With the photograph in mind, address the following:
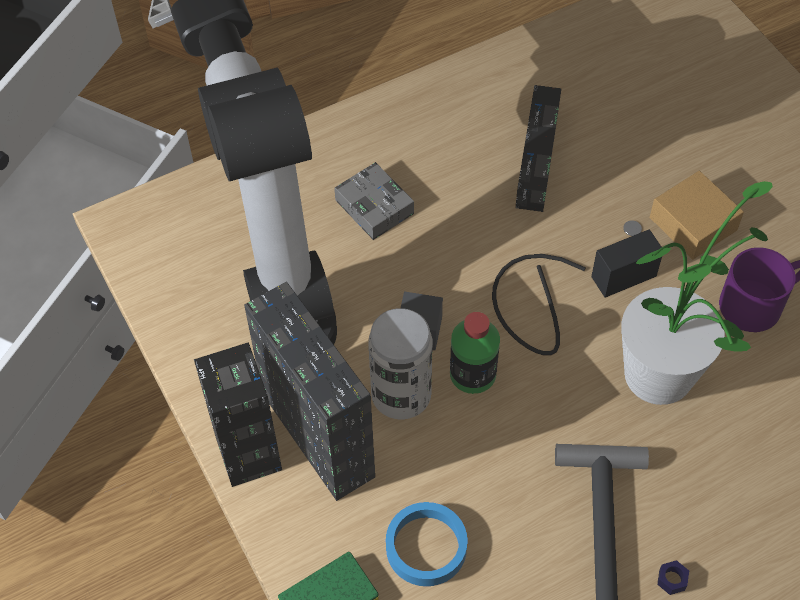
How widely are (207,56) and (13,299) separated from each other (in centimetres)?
84.2

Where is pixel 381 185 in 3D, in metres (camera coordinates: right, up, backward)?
(-0.025, 0.156, -1.824)

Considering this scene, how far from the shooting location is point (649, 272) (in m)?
1.757

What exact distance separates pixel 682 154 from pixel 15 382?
104.9 cm

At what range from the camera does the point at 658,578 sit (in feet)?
5.085

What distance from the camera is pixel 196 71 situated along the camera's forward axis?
114.90 inches

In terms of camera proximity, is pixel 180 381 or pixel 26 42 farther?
pixel 26 42

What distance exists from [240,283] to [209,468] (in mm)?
269

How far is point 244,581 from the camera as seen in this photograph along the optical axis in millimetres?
2300

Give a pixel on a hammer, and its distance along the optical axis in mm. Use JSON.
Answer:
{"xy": [603, 501], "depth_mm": 1580}

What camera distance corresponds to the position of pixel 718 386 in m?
1.689

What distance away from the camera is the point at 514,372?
170.2cm

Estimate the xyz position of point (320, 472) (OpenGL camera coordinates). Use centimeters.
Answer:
(-9.5, -20.7, -160.8)

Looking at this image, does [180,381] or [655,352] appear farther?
[180,381]

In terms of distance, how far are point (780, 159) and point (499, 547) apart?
70.9cm

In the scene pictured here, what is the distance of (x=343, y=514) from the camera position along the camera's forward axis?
1601 mm

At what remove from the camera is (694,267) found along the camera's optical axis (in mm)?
1481

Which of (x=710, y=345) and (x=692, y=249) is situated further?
(x=692, y=249)
